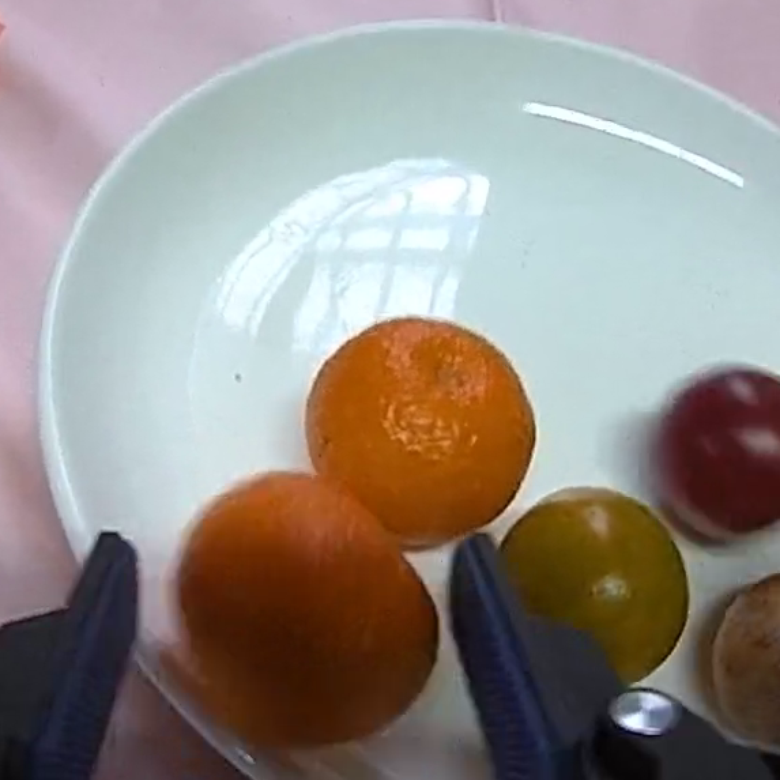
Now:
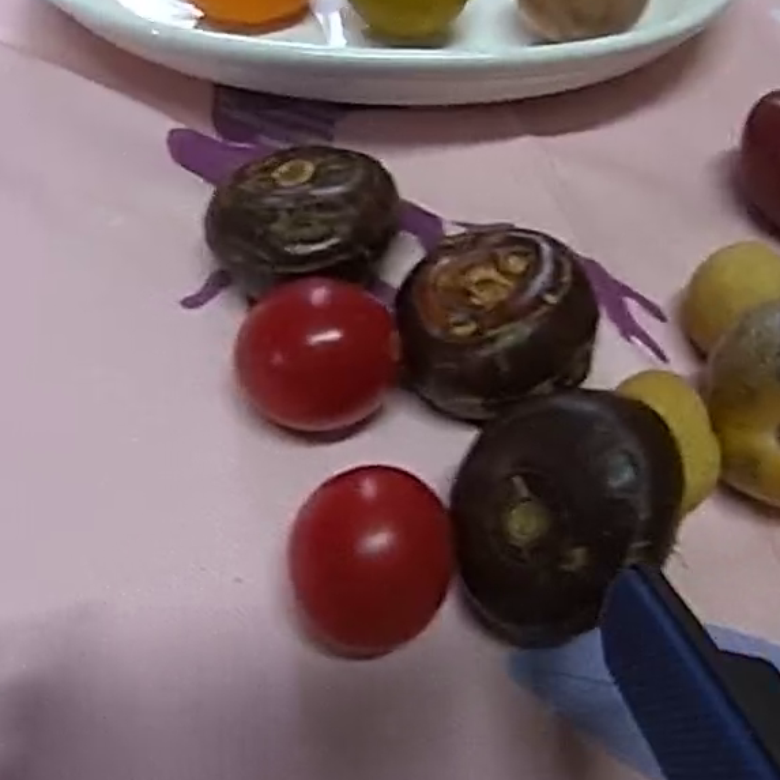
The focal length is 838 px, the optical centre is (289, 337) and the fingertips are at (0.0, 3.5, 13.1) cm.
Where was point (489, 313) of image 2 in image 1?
out of view
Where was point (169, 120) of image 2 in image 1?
[179, 775]
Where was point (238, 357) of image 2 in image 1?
out of view
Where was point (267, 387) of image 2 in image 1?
out of view
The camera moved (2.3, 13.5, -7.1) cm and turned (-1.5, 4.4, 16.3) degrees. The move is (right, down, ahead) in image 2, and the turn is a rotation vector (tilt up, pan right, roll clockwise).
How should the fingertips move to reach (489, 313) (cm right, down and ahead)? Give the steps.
In image 1: out of view, so can't triangulate
Estimated depth ≈ 15.5 cm
Right of the camera = (x - centre x) × depth / focal length = (489 - 289) × 15.5 / 838 = 3.7 cm
Down from the camera = (y - centre y) × depth / focal length = (313 - 337) × 15.5 / 838 = -0.4 cm
Offset = (right, down, depth) - fingertips = (3.7, -0.4, 15.5) - (0.0, 3.5, 13.1) = (3.7, -3.9, 2.4) cm
Would the fingertips close on that exact spot? no
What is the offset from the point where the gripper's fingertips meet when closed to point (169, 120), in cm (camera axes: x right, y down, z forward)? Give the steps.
In image 1: (179, 775)
Lens distortion: significant, but it mostly cancels in the depth
Corrected for the turn = (179, 775) rotated by (1.5, -4.4, -16.3) degrees = (240, 773)
Parallax in y = 773 - 120 = 653 px
Pixels from centre = 773 - 337 = 436 px
Depth = (focal length × move down - pixels from centre × move ahead) / parallax = (838 × 13.5 - 436 × (-7.1)) / 653 = (11313 - (-3095.6)) / 653 = 14408.6 / 653 = 22.1 cm
Right of the camera ≈ -3.3 cm
Down from the camera ≈ -5.9 cm
Offset = (right, down, depth) - fingertips = (-3.3, -5.9, 22.1) - (0.0, 3.5, 13.1) = (-3.3, -9.4, 9.0) cm
Would the fingertips close on that exact spot? no
